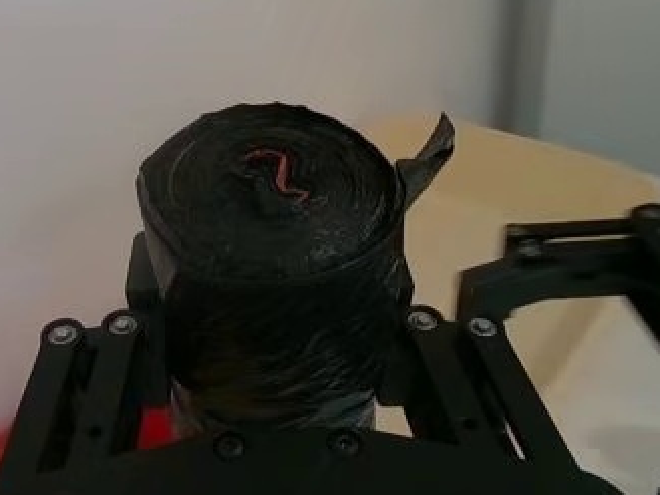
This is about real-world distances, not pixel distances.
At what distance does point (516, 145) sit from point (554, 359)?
7.25 inches

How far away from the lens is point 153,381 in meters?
0.158

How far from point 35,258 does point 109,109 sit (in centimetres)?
9.4

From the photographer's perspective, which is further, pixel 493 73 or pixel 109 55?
pixel 493 73

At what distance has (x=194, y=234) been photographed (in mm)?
145

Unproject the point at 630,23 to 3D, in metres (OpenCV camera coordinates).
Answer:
(0.322, -0.243, 0.874)

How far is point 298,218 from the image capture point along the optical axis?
0.147 meters

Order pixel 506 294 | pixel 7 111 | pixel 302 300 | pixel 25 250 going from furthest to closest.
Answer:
pixel 25 250, pixel 7 111, pixel 506 294, pixel 302 300

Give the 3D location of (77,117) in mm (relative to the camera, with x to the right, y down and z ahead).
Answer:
(-139, -71, 421)

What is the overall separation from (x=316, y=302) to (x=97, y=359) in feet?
0.143

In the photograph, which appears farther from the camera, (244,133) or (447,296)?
(447,296)

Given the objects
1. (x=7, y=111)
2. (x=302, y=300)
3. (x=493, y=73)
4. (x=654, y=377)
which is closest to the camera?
(x=302, y=300)

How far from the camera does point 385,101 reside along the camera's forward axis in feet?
2.421

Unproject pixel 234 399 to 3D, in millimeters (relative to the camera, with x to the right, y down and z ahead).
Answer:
(-19, 30, 157)

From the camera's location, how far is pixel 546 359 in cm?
58.6

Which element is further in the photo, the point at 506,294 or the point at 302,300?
the point at 506,294

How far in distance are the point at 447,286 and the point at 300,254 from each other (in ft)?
1.688

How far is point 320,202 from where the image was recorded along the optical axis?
0.149 metres

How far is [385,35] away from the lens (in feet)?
2.288

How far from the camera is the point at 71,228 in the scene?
44.1cm

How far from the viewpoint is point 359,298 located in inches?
5.83

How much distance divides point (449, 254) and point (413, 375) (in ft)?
1.728

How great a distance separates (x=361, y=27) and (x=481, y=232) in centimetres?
20.5
